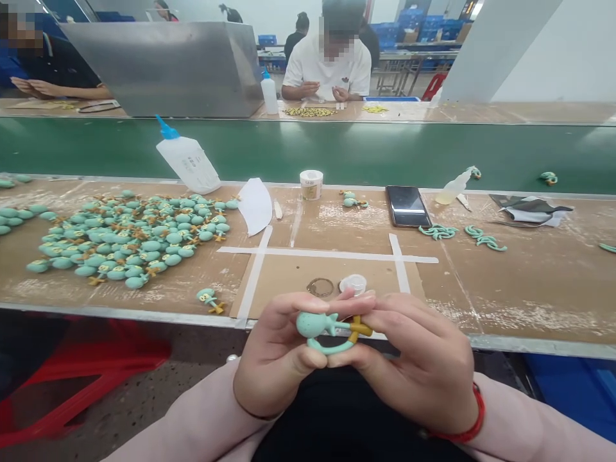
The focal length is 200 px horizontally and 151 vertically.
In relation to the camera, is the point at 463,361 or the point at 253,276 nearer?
the point at 463,361

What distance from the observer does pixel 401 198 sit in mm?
471

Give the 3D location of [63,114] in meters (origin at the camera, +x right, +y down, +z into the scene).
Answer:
(-1.225, -0.773, 1.023)

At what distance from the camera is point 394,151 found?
6.122ft

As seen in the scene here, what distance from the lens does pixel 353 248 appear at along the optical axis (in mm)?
382

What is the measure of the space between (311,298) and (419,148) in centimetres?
236.5

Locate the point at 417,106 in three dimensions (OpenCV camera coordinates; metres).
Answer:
(0.552, -0.829, 1.010)

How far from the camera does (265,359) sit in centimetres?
14.8

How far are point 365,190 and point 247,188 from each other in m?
0.303

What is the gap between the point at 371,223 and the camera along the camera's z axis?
43.0cm

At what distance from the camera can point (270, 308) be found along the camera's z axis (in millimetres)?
149

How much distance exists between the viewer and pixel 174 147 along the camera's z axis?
0.403 m

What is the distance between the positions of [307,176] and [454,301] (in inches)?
15.63

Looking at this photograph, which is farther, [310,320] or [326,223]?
[326,223]

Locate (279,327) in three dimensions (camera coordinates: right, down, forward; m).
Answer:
(-0.022, 0.096, 0.152)

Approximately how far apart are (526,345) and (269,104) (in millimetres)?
1265

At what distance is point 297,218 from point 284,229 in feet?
0.155

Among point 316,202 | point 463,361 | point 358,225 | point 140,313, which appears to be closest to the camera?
point 463,361

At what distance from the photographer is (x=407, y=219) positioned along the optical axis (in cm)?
42.3

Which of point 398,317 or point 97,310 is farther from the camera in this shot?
point 97,310

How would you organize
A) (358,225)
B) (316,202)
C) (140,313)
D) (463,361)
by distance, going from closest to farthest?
1. (463,361)
2. (140,313)
3. (358,225)
4. (316,202)

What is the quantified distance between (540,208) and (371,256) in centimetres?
40.5

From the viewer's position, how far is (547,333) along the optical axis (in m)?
0.279
